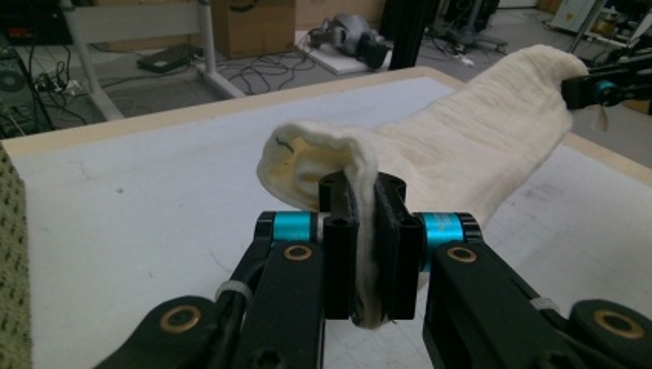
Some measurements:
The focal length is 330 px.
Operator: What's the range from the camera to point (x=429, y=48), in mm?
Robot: About 3013 millimeters.
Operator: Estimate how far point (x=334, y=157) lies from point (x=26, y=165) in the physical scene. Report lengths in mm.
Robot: 326 millimeters
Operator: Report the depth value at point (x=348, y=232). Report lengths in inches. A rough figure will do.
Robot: I'd estimate 3 inches.
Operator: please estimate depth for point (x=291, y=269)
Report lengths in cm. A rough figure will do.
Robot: It's roughly 7 centimeters from the lens.
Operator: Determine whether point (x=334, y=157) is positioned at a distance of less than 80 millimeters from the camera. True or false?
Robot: false
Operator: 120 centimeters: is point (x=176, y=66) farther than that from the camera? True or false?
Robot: true
